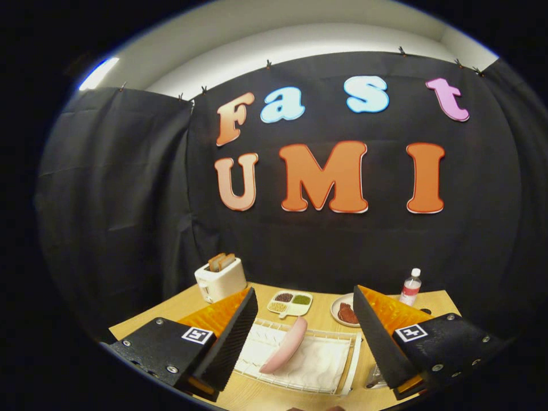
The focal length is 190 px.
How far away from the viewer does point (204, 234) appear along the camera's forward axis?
1.04m

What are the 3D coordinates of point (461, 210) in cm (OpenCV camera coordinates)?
(67.2, 1.3, 42.1)

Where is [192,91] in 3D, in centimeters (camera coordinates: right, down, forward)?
(-65.4, -96.7, 104.4)

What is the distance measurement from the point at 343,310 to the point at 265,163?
28.80 inches

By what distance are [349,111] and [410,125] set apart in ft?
0.80

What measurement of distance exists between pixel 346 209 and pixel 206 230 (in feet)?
2.56

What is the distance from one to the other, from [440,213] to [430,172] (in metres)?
0.18

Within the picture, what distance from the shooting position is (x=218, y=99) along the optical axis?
921 mm

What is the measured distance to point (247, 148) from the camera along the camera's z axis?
84.5 cm

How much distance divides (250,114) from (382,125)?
60.4 centimetres

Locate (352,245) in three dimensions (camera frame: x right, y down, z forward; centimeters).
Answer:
(29.7, 17.5, 65.5)

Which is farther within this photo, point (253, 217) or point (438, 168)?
point (253, 217)

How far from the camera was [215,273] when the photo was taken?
58.9 centimetres

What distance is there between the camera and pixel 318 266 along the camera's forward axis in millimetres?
737

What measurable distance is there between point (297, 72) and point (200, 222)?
1.05 metres

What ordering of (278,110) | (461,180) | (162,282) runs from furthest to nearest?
(162,282)
(278,110)
(461,180)

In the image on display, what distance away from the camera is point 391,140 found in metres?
0.53

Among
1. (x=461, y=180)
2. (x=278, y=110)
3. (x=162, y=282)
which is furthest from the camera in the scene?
(x=162, y=282)

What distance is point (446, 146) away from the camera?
1.393ft

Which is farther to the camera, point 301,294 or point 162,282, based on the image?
point 162,282

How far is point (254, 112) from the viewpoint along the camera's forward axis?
808 mm

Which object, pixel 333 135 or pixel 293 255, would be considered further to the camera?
pixel 293 255

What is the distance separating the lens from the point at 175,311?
518 mm
